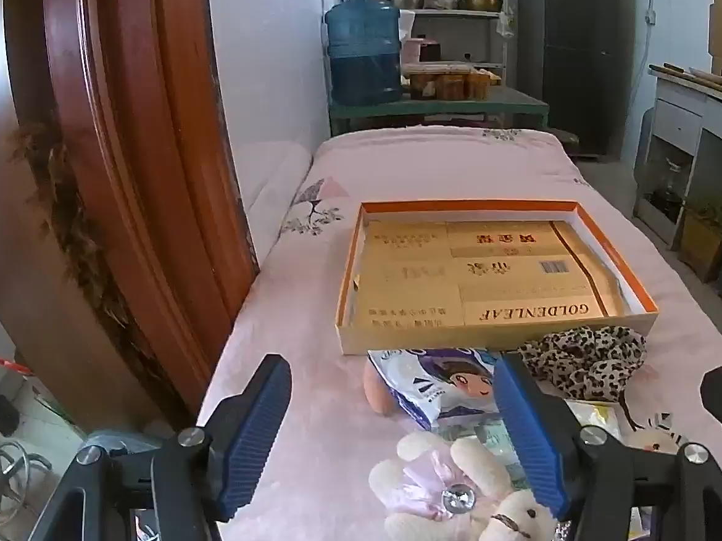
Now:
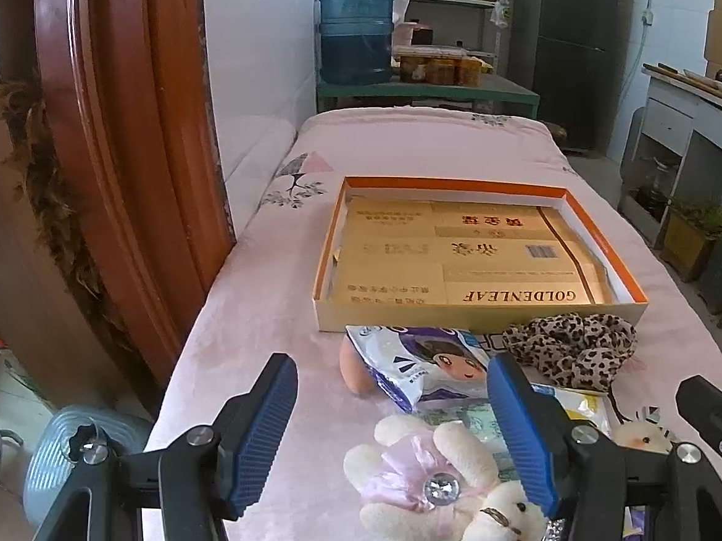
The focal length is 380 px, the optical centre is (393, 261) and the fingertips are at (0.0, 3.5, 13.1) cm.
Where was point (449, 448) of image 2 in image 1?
[465, 462]
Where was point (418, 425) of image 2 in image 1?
[437, 441]
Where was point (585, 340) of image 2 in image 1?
[597, 353]
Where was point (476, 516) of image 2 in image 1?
[490, 523]
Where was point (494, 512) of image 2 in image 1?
[504, 518]
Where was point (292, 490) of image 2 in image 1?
[321, 504]
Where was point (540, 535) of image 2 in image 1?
[549, 538]
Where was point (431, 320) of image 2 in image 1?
[448, 341]
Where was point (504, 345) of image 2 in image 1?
[518, 359]
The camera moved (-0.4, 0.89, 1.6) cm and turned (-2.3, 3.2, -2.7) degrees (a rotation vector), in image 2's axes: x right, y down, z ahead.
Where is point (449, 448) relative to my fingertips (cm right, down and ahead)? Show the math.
Same point in image 1: (465, 462)
Lens distortion: too large to triangulate
Depth ≈ 15.3 cm
Right of the camera ≈ 2.5 cm
Down from the camera ≈ 8.3 cm
Offset = (right, down, depth) − fingertips = (2.5, 8.3, 15.3) − (0.0, 3.5, 13.1) = (2.5, 4.8, 2.2) cm
Between the fingers? no
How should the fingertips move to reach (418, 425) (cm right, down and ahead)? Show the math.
Same point in image 1: (437, 441)
Lens distortion: too large to triangulate
Depth ≈ 17.6 cm
Right of the camera ≈ 1.2 cm
Down from the camera ≈ 8.1 cm
Offset = (right, down, depth) − fingertips = (1.2, 8.1, 17.6) − (0.0, 3.5, 13.1) = (1.2, 4.6, 4.5) cm
Between the fingers? no
